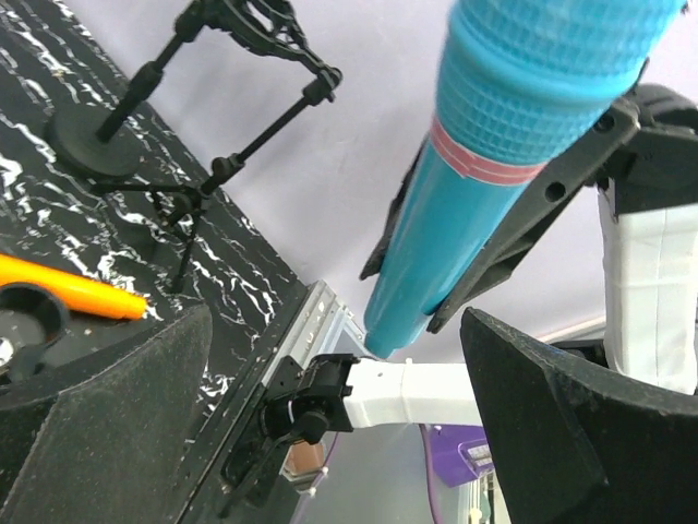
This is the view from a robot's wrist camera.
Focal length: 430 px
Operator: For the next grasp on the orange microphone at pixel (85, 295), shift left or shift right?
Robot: left
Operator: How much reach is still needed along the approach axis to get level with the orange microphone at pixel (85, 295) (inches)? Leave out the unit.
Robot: 6.4
